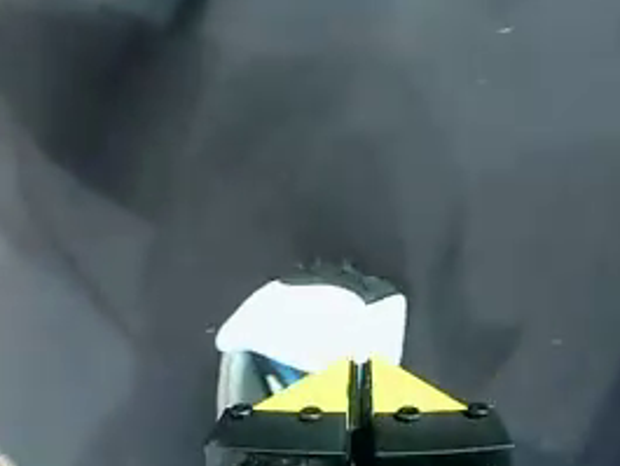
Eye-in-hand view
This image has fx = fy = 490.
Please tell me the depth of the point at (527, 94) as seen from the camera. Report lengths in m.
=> 0.273
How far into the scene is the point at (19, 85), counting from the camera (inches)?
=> 17.9
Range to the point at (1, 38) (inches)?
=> 18.7
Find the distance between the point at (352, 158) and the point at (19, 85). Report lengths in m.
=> 0.388
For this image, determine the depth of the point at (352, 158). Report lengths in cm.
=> 31.8
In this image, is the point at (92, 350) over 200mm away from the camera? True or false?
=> True
